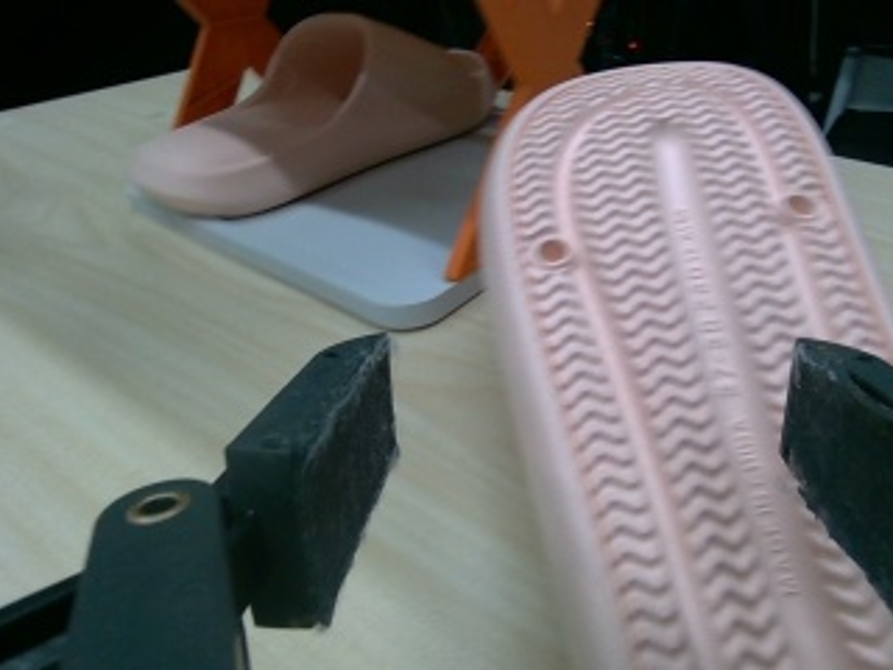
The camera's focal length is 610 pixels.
Input: So how far away from us is the slipper at pixel column 369, row 93 in this picture? (in cm)
Output: 35.9
